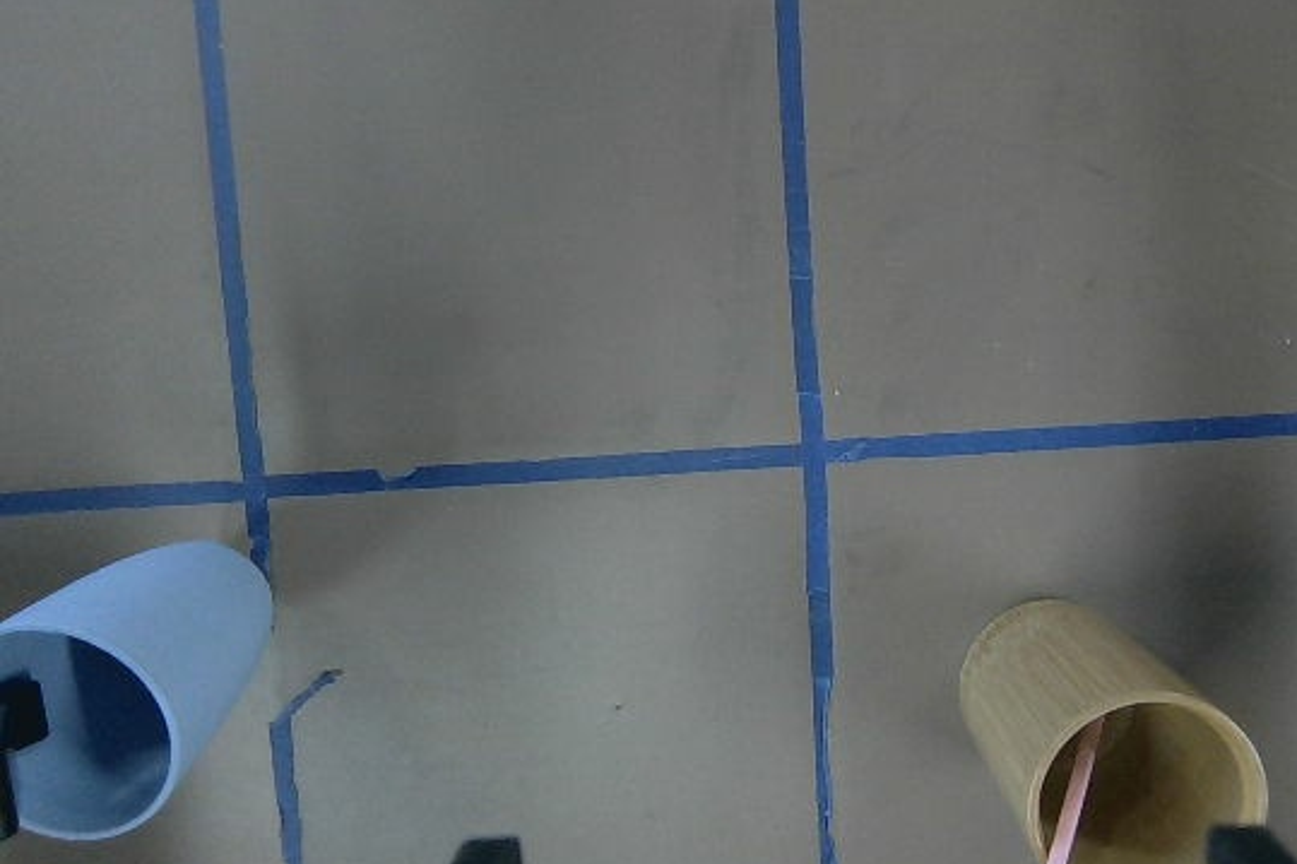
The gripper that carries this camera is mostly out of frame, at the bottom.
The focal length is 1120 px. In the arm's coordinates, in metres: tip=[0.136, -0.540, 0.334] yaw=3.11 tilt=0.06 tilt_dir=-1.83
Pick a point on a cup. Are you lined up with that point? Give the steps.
Cup: at (140, 651)
Going straight down, the gripper lands at: (794, 547)
Gap right in the image ~ -0.221 m
Gap up in the image ~ -0.013 m
Image right, in the arm's axes = (cos(yaw), sin(yaw)) = (cos(3.11), sin(3.11)) = (-1.000, 0.032)
Image up, in the arm's axes = (-sin(yaw), cos(yaw)) = (-0.032, -1.000)
Move = gap right * image right + gap up * image up = -0.221 * (-1.000, 0.032) + (-0.013) * (-0.032, -1.000) = (0.221, 0.006) m
New position = tip + move = (0.136, -0.540) + (0.221, 0.006) = (0.357, -0.534) m
Distance to move = sqrt(0.221**2 + 0.006**2) = 0.221 m
Lined up (within 0.02 m)? 0.221 >= 0.02, so no
